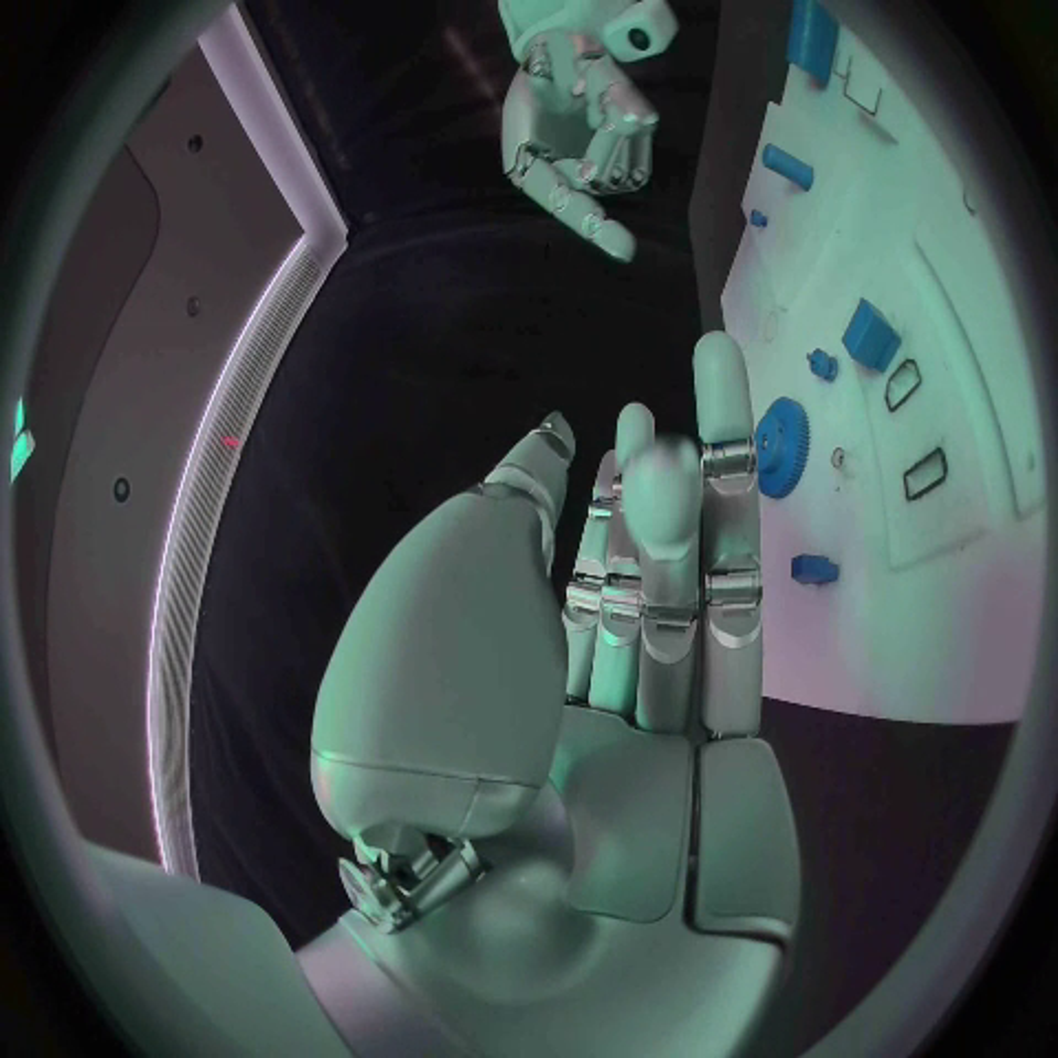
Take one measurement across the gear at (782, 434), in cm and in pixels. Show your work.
Physical size: about 6.2 cm
Opposite edges: (782, 397), (782, 499)
Apparent size = 499 - 397 = 102 px
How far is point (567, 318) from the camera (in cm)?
70.3
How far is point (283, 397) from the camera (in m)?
0.88
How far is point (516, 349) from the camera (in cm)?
70.3
